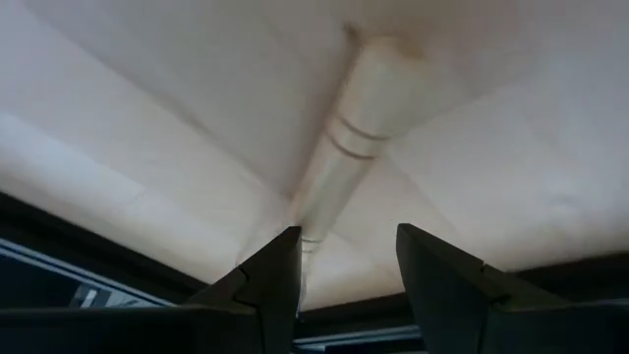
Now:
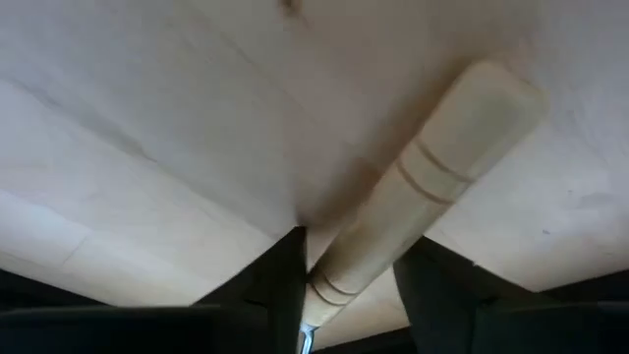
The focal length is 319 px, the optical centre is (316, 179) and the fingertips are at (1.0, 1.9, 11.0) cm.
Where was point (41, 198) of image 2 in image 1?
[99, 157]
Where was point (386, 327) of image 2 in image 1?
[381, 291]
